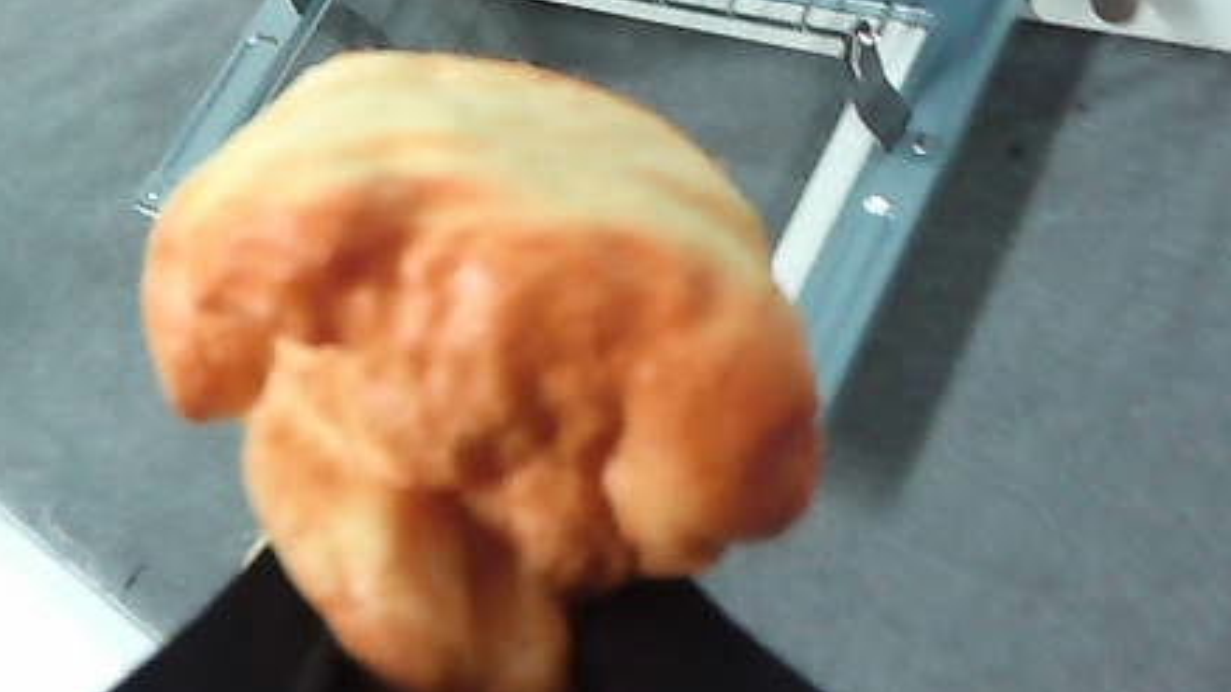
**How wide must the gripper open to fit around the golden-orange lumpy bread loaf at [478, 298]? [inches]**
1.7

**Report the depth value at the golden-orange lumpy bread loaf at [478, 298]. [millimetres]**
80

